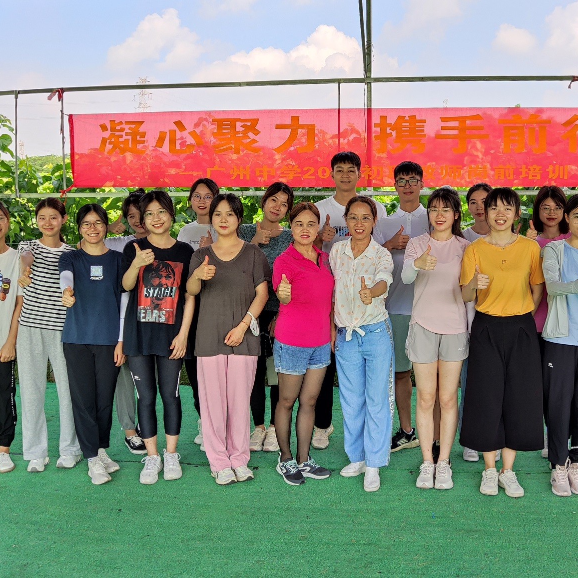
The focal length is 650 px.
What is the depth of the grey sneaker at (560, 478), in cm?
352.6
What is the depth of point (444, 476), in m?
3.591
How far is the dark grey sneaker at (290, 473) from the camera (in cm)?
364.1
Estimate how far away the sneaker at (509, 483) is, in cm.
354.5
